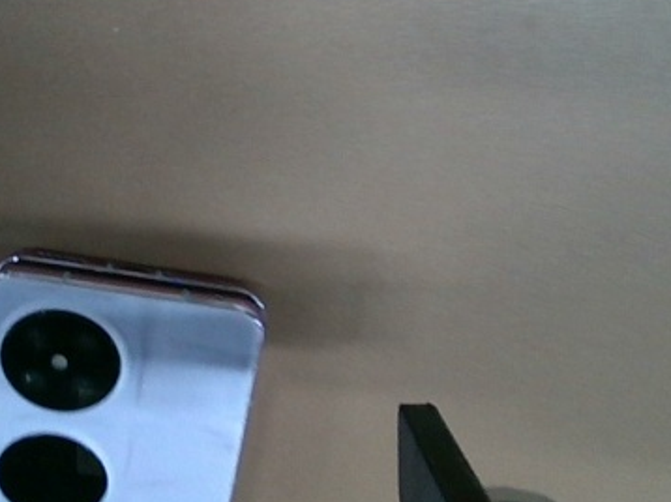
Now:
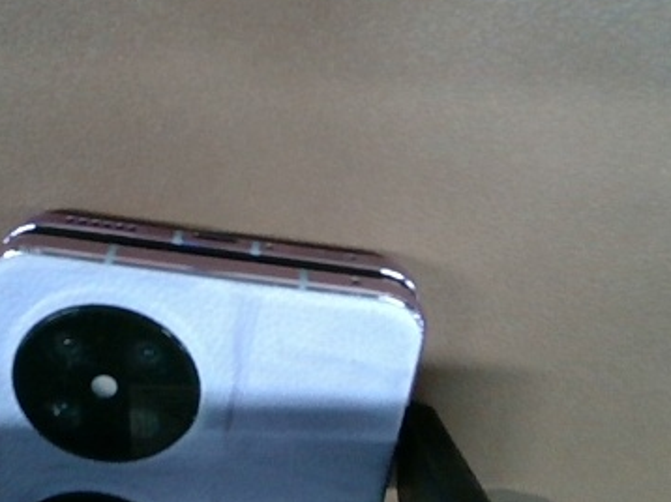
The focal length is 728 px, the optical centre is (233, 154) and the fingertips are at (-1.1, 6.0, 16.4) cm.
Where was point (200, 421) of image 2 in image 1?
[121, 385]
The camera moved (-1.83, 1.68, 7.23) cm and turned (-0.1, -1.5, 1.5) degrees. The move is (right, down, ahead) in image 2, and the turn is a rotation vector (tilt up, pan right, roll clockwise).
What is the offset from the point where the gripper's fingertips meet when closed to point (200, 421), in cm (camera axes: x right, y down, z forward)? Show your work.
Match in image 1: (121, 385)
Lens distortion: small
Without the rotation = (121, 385) rotated by (0.1, 1.5, -1.5) degrees = (147, 385)
Shift in x = 147 - 200 = -53 px
Pixels from centre = 147 - 233 = -86 px
Depth = (focal length · move right - pixels from centre · move ahead) / shift = (728 · (-1.83) - (-86) · 7.23) / (-53) = (-1332.24 - (-621.78)) / (-53) = -710.46 / (-53) = 13.4 cm
Right of the camera = (x - centre x) · depth / focal length = (200 - 233) · 13.4 / 728 = -0.6 cm
Down from the camera = (y - centre y) · depth / focal length = (421 - 154) · 13.4 / 728 = 4.9 cm
From the fingertips = (right, down, depth) - fingertips = (-0.6, 4.9, 13.4) - (-1.1, 6.0, 16.4) = (0.5, -1.1, -3.0) cm
Would closing now pinch that exact spot? maybe
